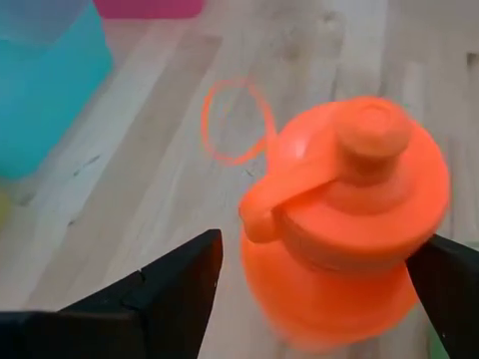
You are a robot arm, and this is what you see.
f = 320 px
measured depth of the orange plastic squeeze bottle at x=343, y=208 ... 8.1 centimetres
measured depth of the teal bin at x=28, y=29 ... 35.6 centimetres
sideways move to the teal bin at x=28, y=29 ... 29.4 centimetres to the left
left-right and up-down from the gripper's centerline to the orange plastic squeeze bottle at x=343, y=208 ... 0.5 centimetres to the right; 2.2 centimetres up
